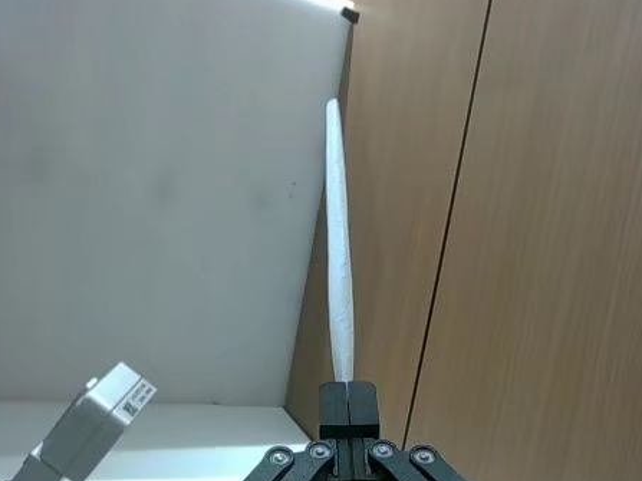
Q: Is there a thin white straw in this image? Reply YES or NO.
A: YES
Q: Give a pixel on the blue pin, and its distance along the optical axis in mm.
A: no blue pin in this image
